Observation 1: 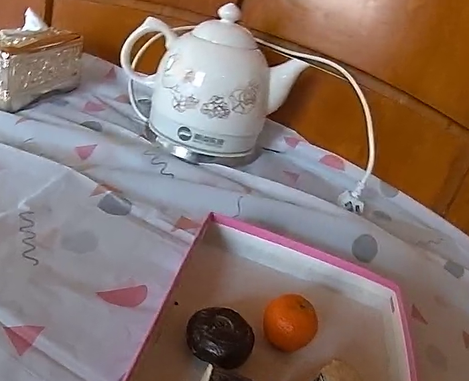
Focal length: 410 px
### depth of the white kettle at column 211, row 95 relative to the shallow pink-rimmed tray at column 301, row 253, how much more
12.2 cm.

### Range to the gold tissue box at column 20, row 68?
50.4 cm.

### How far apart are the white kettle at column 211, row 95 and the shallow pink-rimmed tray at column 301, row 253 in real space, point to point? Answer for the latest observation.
22.2 cm.

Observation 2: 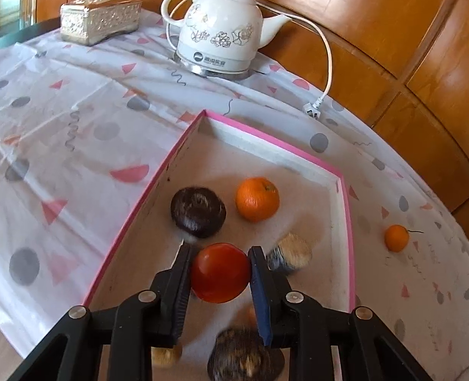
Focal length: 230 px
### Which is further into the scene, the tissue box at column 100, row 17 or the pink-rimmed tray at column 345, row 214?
The tissue box.

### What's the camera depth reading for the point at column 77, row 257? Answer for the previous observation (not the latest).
30.3 cm.

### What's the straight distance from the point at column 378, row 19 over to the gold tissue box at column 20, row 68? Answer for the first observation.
50.6 cm.

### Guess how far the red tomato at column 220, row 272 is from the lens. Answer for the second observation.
9.4 cm.

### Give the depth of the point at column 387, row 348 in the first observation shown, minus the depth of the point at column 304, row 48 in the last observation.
-10.6 cm.

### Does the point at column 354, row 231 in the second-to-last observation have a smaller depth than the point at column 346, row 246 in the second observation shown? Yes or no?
No.

